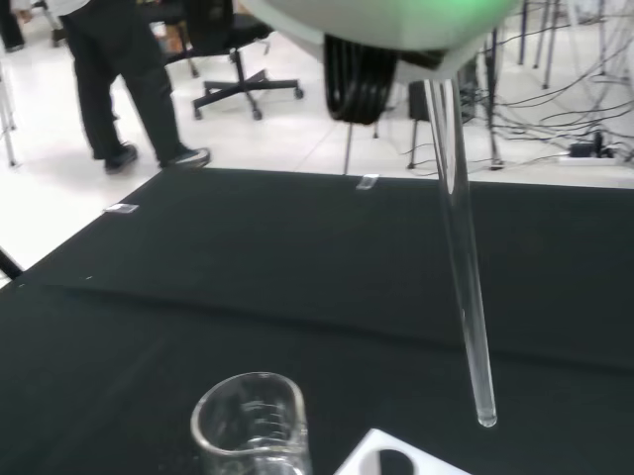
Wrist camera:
Q: distance between the rack at column 392, row 459 and pixel column 278, row 63?
(A) 6.3 m (B) 9.4 m (C) 14.1 m (D) 4.3 m
D
how far is pixel column 488, row 136 from pixel column 371, row 197 in real life
(A) 2.4 m (B) 3.8 m (C) 9.7 m (D) 6.1 m
A
If you measured straight from pixel column 66, row 115 to pixel column 355, row 345 with a ruler, what would you get?
(A) 3.6 m (B) 6.9 m (C) 1.9 m
A
How far from pixel column 94, row 195 is pixel column 198, row 275?
(A) 2.1 m (B) 1.2 m
A
what depth is the rack at column 392, row 459 at
(A) 0.6 m (B) 0.4 m (C) 0.2 m
B
Depth estimate for pixel column 198, row 275, please.
(A) 0.7 m (B) 1.3 m
A
Give the depth of pixel column 371, row 197 relative to the camera.
(A) 3.5 m (B) 0.8 m (C) 1.7 m
B
